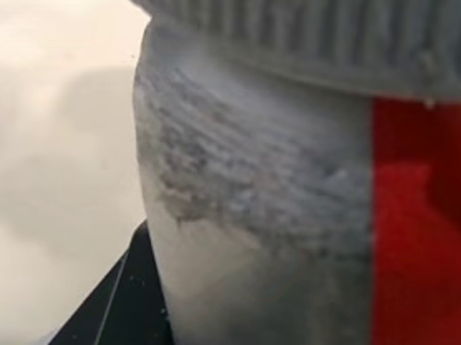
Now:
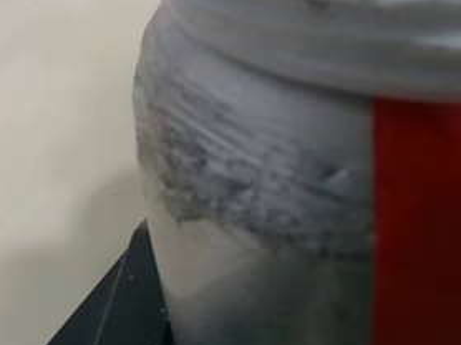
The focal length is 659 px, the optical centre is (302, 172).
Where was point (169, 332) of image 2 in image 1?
on the gripper
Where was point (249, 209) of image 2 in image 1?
moved
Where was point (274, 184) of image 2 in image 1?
moved
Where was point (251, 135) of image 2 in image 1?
moved
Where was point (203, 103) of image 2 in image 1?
moved
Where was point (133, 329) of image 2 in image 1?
on the gripper
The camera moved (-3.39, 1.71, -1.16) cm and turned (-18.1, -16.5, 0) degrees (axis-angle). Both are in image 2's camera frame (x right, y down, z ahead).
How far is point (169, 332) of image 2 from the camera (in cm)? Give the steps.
Match in image 1: it moves with the camera, so can't triangulate
Depth: about 6.6 cm
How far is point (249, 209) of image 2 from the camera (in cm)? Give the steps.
Match in image 1: it moved, so can't triangulate
Depth: about 5.4 cm
